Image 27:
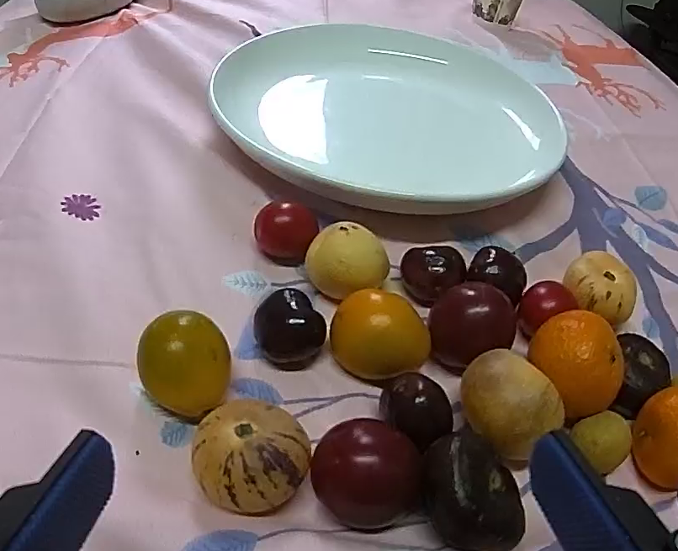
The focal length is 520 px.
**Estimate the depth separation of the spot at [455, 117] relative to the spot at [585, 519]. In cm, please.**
30.1 centimetres

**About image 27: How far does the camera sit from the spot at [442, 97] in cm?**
40.4 centimetres

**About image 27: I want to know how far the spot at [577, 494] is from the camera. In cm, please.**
8.7 centimetres

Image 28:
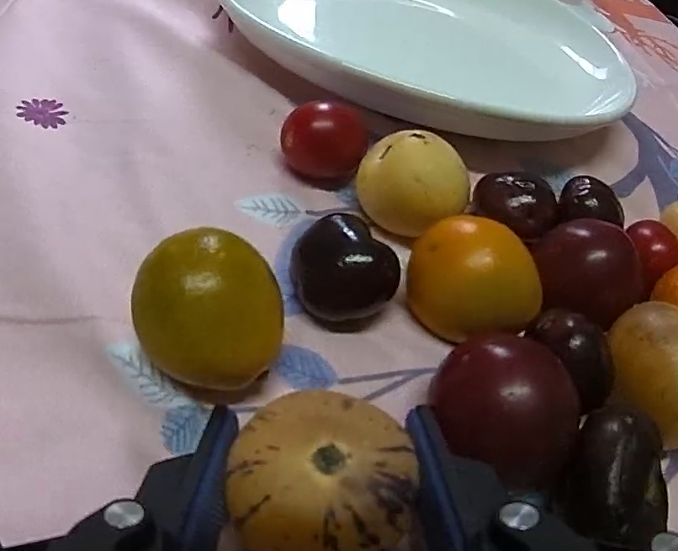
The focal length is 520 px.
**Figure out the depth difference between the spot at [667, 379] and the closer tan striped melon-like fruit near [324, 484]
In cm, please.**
2.9 centimetres

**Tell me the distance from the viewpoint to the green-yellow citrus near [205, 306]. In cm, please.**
11.5 centimetres

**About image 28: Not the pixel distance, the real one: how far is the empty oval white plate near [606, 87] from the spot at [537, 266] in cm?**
18.3 centimetres

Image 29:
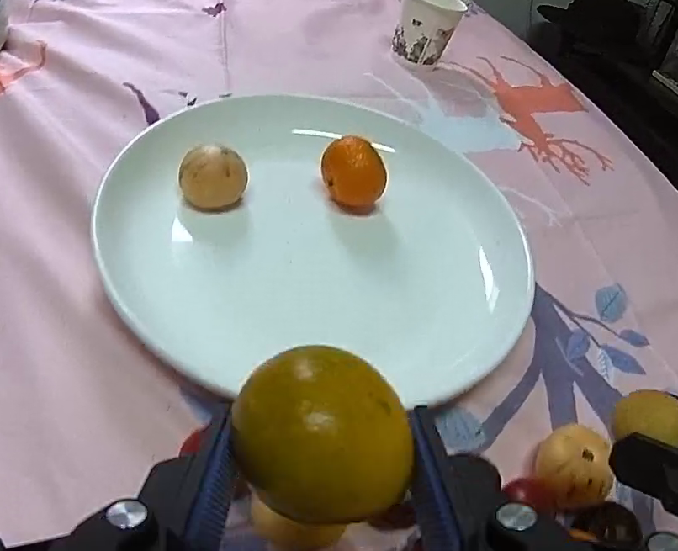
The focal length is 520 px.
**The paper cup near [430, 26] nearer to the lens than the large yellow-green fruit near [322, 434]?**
no

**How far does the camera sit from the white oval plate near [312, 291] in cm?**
28.5 centimetres

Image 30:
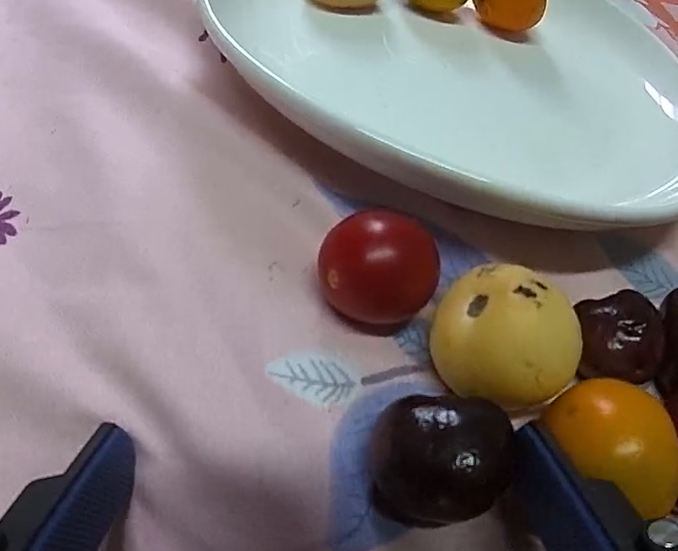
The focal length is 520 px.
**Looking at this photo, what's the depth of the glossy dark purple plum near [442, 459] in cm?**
10.0 centimetres

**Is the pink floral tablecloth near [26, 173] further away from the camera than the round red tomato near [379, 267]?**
yes

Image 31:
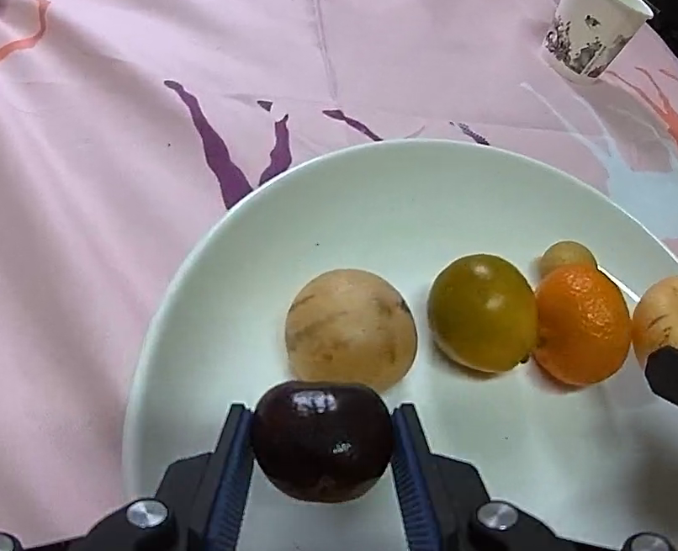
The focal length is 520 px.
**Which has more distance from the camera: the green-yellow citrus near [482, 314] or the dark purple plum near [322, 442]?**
the green-yellow citrus

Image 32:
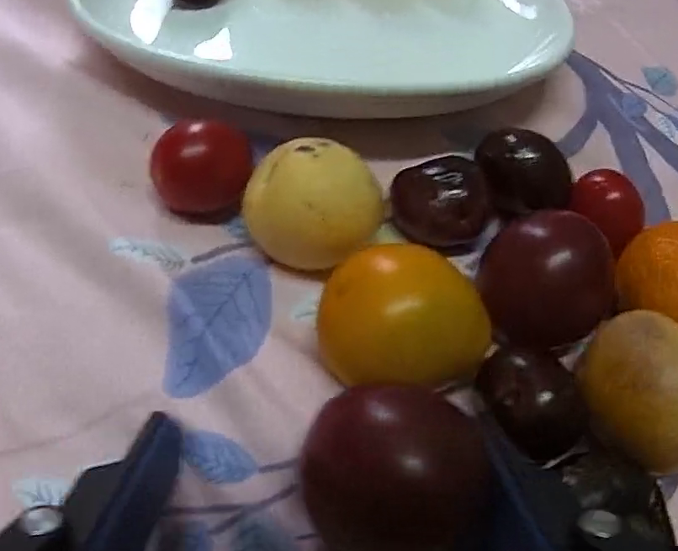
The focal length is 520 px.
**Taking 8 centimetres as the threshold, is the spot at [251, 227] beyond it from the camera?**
yes

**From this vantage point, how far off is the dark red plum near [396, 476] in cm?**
8.6 centimetres

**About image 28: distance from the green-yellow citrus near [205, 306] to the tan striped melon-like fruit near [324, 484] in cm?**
4.9 centimetres

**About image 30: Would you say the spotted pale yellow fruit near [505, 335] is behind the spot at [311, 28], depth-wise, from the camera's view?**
no

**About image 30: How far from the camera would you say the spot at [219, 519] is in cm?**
10.6 centimetres

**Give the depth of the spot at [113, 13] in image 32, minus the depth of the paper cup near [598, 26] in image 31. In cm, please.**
-10.7 centimetres

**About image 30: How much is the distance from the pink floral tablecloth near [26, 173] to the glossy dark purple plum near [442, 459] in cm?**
16.0 centimetres

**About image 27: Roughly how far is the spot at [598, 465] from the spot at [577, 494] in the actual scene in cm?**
12.3 centimetres

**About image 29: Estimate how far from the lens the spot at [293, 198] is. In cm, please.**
33.4 centimetres

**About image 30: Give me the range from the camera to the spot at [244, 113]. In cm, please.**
18.4 centimetres

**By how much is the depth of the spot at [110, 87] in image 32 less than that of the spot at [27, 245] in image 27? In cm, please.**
6.4 centimetres

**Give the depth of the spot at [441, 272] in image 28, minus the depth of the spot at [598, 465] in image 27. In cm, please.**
-4.4 centimetres

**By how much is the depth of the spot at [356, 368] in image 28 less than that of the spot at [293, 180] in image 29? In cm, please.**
20.0 centimetres

